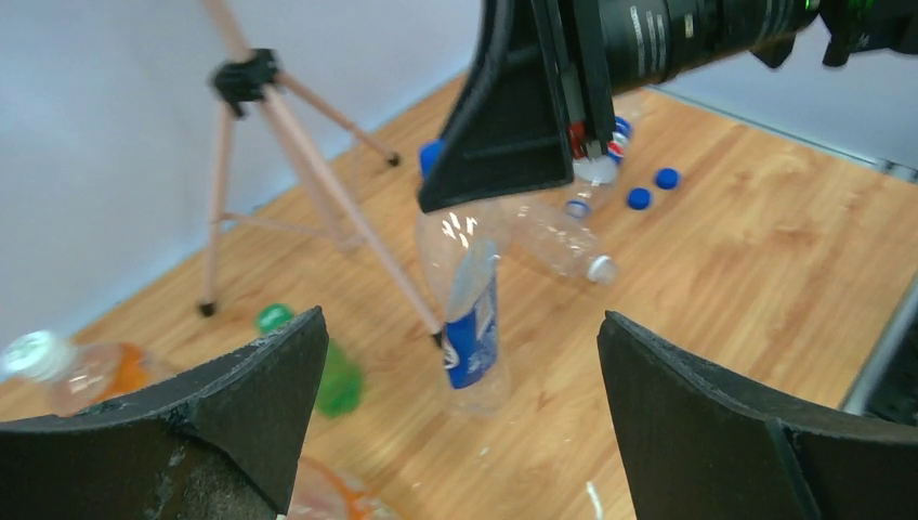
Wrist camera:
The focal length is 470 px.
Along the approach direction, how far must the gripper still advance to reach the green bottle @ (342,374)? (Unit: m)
0.117 m
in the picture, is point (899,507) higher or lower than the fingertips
lower
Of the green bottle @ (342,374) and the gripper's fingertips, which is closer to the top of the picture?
the gripper's fingertips
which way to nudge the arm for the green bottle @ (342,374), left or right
left
